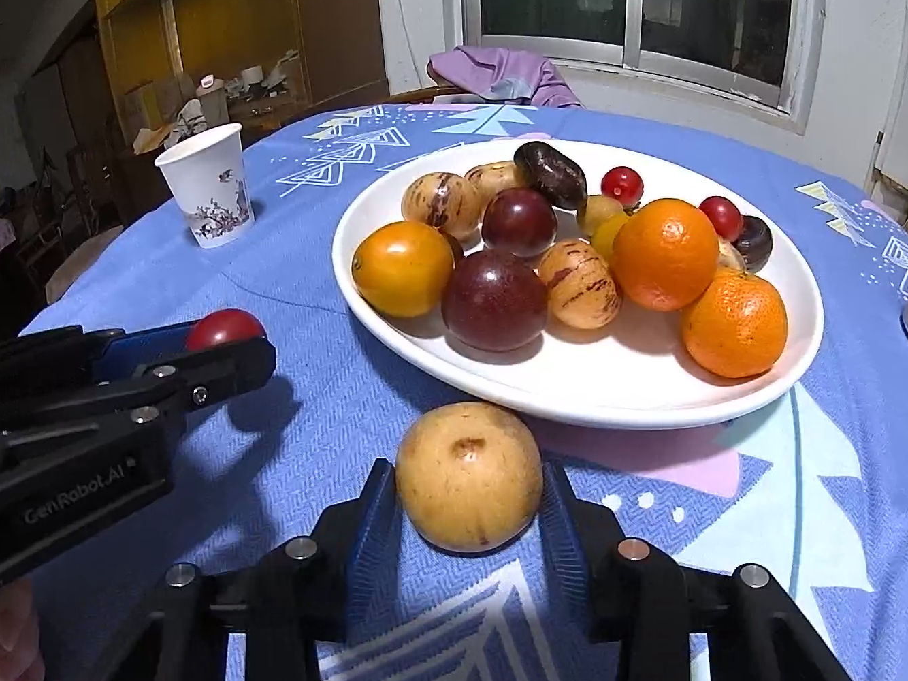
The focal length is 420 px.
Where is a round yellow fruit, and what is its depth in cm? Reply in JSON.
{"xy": [469, 474], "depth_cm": 10.8}
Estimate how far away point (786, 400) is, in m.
0.157
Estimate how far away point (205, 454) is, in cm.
15.1
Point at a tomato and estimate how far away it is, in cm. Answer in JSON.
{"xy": [225, 327], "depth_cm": 12.9}
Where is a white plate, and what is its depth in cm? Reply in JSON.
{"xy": [603, 389], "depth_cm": 15.8}
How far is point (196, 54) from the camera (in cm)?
113.6
